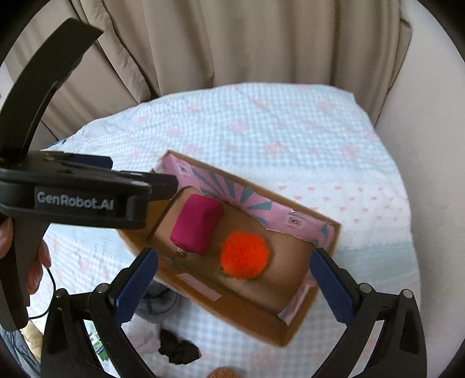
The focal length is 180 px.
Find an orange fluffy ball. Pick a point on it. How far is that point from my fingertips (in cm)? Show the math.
Where the fingertips would meet: pixel (234, 247), depth ≈ 12.9 cm
Orange fluffy ball: pixel (245, 255), depth ≈ 22.7 cm
Forward = object depth - fingertip depth = 22.7 - 12.9 = 9.8 cm
Right of the fingertips ≈ 1.5 cm
Down from the fingertips ≈ 3.8 cm
Distance = √(forward² + right² + down²) = √(9.8² + 1.5² + 3.8²) = 10.6 cm
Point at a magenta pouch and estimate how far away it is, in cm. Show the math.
Location: (197, 222)
Opposite edges: (184, 250), (209, 197)
Span in pixels = √((209 - 184)² + (250 - 197)²) = 59 px
Real span ≈ 9.8 cm
Depth = focal length × real span / span in pixels = 180 × 9.8 / 59 = 29.9 cm
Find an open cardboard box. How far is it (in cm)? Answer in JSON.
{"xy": [250, 317], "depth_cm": 18.3}
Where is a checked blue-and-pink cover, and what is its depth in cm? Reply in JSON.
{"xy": [261, 130], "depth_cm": 41.2}
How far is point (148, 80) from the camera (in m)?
0.600
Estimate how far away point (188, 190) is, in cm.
36.0
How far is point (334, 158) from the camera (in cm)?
34.5
